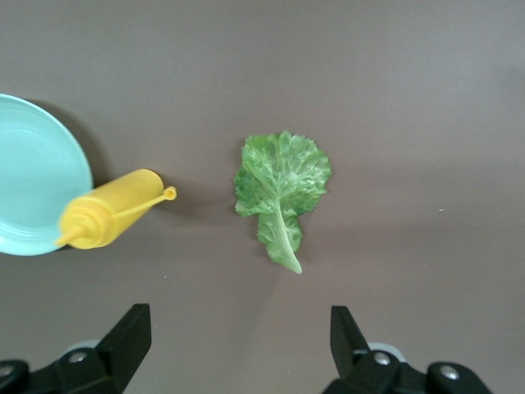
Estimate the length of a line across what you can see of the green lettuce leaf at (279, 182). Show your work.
Physical size ≈ 13.8 cm
Edges: (262, 241), (294, 135)
Apparent size = √((294 - 262)² + (241 - 135)²) = 111 px
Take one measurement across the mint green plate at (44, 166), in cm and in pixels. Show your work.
Physical size ≈ 17.7 cm
Edges: (46, 112), (46, 252)
Apparent size = 252 - 112 = 140 px
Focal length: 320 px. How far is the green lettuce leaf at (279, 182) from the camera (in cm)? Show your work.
Depth = focal length × physical size / apparent size = 320 × 13.8 / 111 = 39.8 cm
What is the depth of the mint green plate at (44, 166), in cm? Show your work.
Depth = focal length × physical size / apparent size = 320 × 17.7 / 140 = 40.5 cm
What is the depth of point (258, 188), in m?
0.40
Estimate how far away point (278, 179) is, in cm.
38.4
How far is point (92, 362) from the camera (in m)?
0.10
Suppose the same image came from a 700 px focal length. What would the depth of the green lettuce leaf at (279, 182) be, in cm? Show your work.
Depth = focal length × physical size / apparent size = 700 × 13.8 / 111 = 87.0 cm
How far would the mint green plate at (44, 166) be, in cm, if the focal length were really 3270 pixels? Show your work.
Depth = focal length × physical size / apparent size = 3270 × 17.7 / 140 = 413.4 cm
